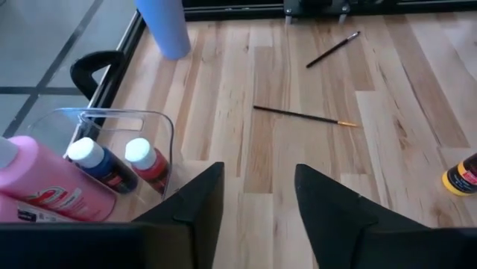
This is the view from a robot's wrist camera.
From the wrist camera, does the small yellow bottle show up left or right of the gripper?
Right
How far must the jaws travel forward to reach the level of the small yellow bottle? Roughly is fine.
15 cm
